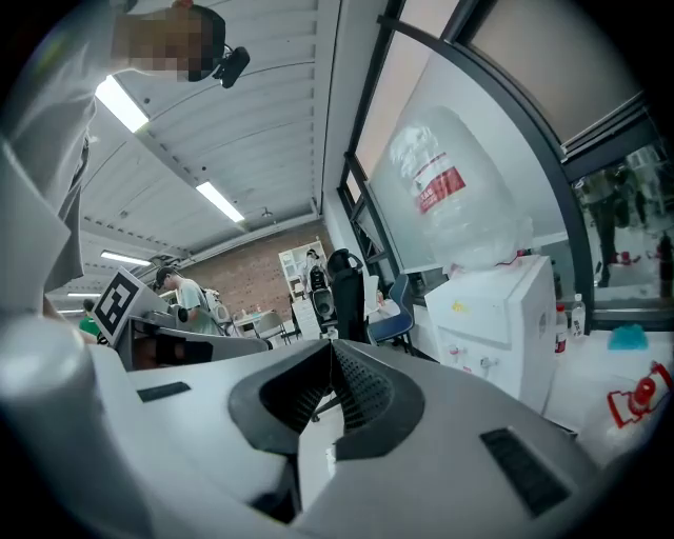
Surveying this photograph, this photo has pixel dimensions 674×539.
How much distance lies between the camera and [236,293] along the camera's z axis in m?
3.49

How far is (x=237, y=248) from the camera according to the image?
3.63m

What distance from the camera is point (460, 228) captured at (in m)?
0.33

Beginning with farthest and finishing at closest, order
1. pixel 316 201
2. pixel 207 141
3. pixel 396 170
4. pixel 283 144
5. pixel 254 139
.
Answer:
pixel 316 201 > pixel 283 144 > pixel 254 139 > pixel 207 141 > pixel 396 170

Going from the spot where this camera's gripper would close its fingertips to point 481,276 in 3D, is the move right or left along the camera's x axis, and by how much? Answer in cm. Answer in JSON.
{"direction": "right", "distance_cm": 38.3}

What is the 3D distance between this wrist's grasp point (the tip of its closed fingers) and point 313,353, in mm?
20

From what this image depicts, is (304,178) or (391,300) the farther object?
(304,178)

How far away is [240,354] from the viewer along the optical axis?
116mm

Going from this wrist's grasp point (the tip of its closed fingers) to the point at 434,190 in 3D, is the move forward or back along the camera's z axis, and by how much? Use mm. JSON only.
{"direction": "forward", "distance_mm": 234}

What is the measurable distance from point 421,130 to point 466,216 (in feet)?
0.83

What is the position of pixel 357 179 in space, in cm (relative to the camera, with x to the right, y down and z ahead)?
(32.7, -114.2, 200.4)

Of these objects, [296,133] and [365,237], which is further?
[365,237]

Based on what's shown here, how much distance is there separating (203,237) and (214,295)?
2828mm

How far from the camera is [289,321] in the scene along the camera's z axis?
340.0 cm

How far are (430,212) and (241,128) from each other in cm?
216.4

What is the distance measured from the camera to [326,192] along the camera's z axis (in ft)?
9.65

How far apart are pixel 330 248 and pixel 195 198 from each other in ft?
9.49

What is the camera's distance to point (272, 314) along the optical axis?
2501 millimetres

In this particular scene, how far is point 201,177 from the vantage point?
67.12 inches

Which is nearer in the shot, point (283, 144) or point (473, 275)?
point (473, 275)

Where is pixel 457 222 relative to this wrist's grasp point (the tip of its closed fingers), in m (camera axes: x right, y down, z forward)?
(0.310, -0.152, 0.218)

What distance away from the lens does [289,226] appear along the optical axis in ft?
12.19

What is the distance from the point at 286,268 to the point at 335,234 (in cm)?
139.6

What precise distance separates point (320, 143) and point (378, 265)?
2.17 meters

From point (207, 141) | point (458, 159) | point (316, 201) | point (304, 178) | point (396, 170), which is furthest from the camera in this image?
point (316, 201)

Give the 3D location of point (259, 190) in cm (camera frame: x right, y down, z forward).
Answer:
(-132.4, -131.3, 255.2)

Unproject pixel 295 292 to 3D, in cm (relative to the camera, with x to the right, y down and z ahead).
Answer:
(-87.1, 66.0, 353.4)
